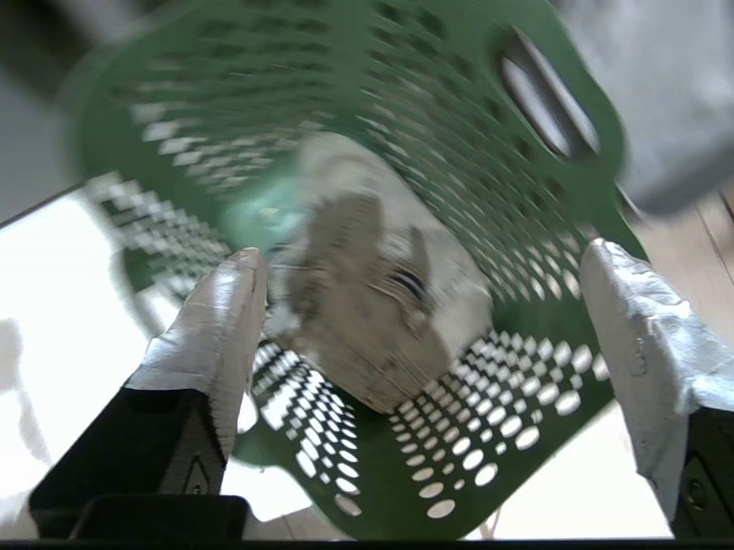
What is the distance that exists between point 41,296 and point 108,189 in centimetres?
33.5

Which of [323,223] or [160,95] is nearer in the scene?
[160,95]

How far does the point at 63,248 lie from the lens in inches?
23.86

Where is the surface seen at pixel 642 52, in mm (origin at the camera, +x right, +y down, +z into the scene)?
(287, -232, 499)

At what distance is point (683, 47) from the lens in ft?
1.54

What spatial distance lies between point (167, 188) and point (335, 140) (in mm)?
213

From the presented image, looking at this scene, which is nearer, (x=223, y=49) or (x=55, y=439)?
(x=223, y=49)

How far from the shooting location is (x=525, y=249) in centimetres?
46.0

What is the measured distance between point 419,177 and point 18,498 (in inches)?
22.97

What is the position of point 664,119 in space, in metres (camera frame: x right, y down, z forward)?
(0.293, -0.153, 0.470)

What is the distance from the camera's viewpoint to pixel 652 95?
481 millimetres

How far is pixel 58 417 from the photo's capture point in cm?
58.2

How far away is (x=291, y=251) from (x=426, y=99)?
0.24 m

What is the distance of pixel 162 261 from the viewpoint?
0.39m

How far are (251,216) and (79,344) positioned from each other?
25.8cm

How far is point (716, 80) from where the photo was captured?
1.485ft

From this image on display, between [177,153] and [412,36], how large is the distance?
0.22 m

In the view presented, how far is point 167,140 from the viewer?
0.40 m

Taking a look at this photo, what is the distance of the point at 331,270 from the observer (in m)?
0.58

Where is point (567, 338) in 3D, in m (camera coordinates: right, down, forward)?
(0.174, 0.055, 0.419)

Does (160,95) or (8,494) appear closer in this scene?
(160,95)
